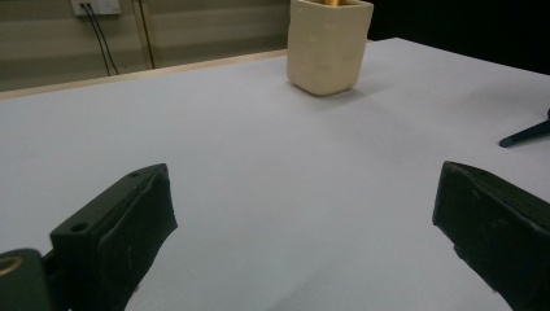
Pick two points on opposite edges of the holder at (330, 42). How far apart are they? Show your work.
True size ≈ 9.6 cm
Opposite edges: (288, 44), (363, 50)
Size in pixels = √((363 - 288)² + (50 - 44)²) = 75 px
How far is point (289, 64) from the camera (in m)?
0.381
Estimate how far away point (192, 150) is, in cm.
26.3
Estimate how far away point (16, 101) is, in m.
0.325
